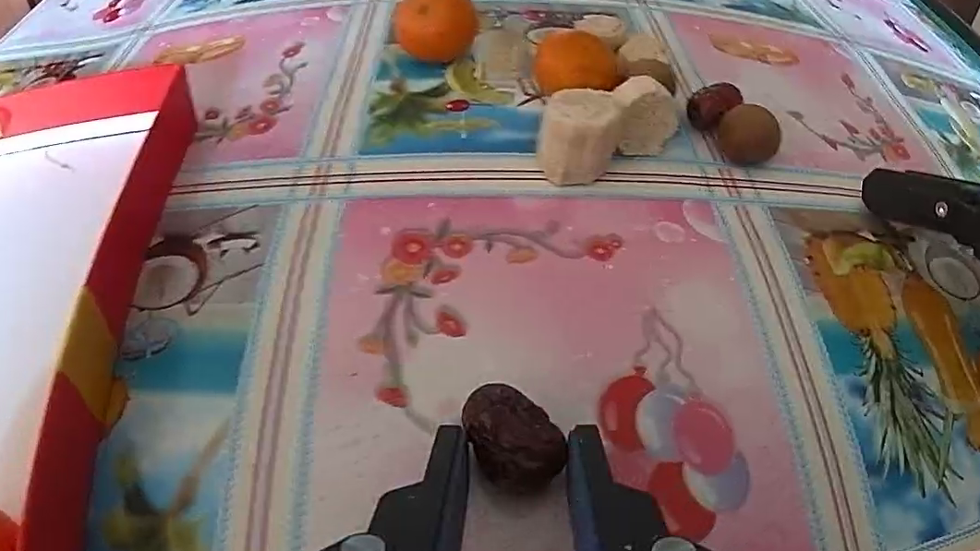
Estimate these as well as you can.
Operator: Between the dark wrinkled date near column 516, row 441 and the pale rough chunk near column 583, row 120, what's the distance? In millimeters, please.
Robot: About 103 mm.
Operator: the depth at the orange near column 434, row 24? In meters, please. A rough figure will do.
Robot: About 0.21 m.
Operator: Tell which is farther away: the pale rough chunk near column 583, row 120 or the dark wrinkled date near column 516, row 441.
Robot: I'd go with the pale rough chunk.
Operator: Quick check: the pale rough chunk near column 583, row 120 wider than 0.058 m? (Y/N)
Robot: N
